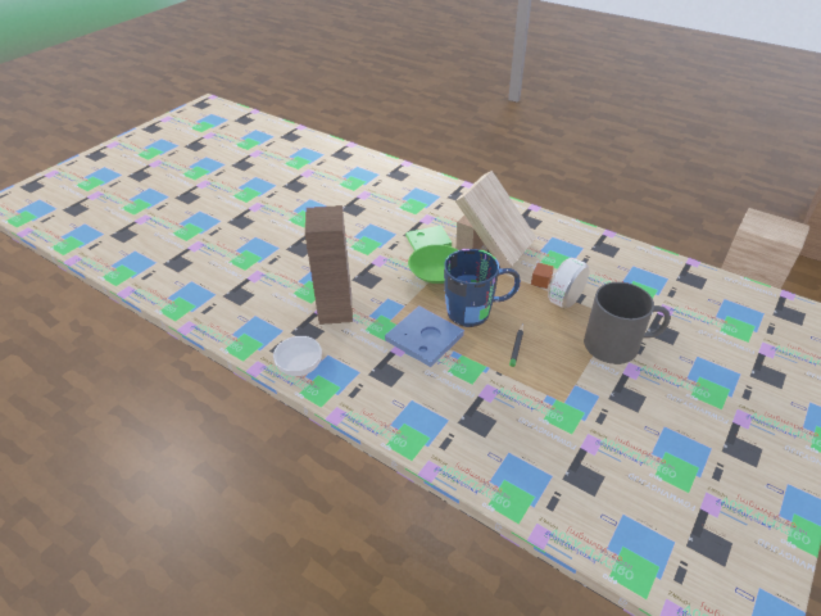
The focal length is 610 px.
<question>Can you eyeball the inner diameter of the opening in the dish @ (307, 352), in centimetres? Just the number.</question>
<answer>7.3</answer>
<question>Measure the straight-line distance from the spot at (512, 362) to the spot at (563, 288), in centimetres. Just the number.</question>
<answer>16.1</answer>
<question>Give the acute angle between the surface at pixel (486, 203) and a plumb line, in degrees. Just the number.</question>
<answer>44</answer>
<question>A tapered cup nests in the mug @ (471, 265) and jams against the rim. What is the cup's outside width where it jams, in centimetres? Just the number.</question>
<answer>8.5</answer>
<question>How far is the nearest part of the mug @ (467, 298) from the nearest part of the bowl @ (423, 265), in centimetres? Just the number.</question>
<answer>2.5</answer>
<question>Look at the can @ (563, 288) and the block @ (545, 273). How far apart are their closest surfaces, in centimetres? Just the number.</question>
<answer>2.4</answer>
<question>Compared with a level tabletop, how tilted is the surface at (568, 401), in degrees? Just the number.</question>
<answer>1</answer>
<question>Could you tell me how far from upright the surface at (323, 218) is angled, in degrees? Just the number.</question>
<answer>90</answer>
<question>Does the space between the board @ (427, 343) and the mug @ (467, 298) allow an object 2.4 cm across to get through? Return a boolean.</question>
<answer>False</answer>
